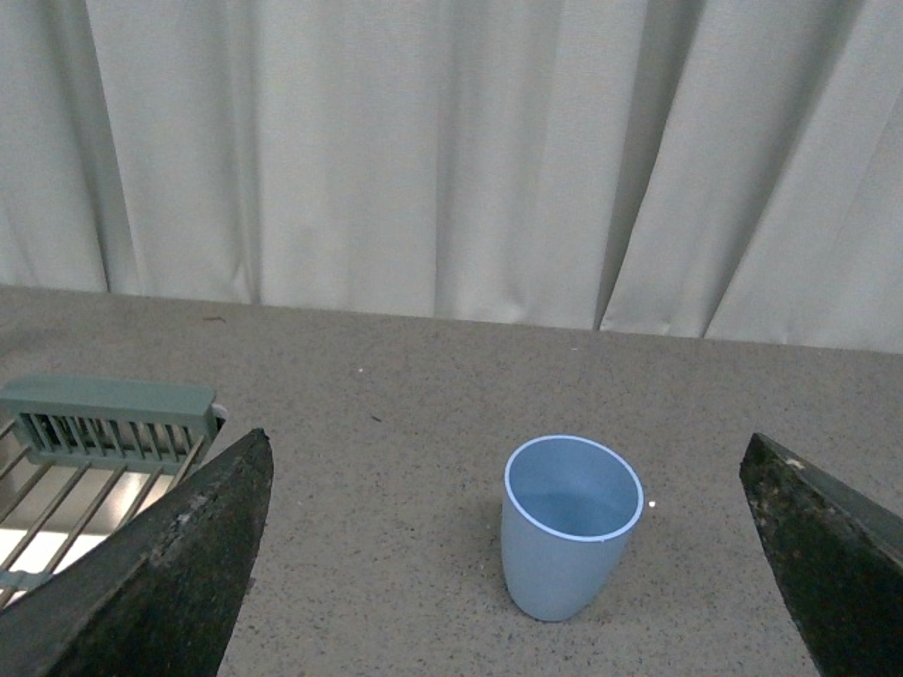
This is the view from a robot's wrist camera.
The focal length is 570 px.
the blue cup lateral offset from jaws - Right 7.3 cm.
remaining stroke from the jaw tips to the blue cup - 19.6 cm.
